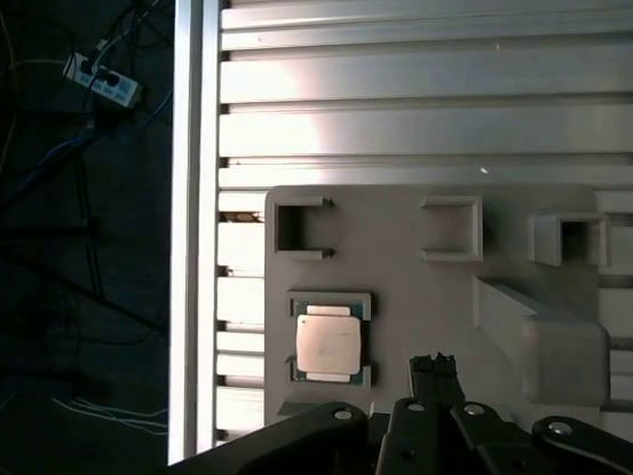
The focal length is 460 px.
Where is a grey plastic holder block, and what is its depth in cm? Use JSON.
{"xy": [585, 240], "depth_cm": 26.9}
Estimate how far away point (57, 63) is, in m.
1.277
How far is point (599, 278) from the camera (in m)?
0.291
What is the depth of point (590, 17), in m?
0.295
